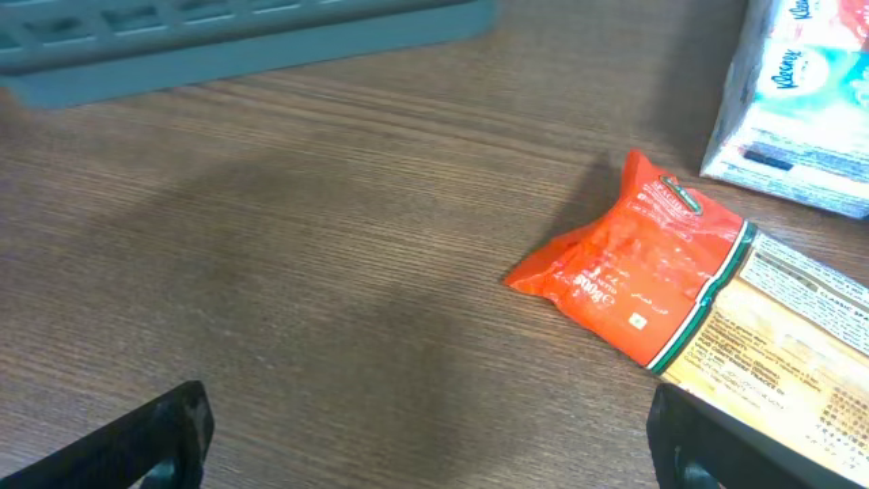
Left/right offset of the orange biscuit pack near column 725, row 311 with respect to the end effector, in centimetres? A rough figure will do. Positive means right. +11
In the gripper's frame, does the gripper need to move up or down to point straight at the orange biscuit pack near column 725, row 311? down
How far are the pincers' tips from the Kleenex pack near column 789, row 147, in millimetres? 206
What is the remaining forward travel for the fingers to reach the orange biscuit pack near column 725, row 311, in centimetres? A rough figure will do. 7
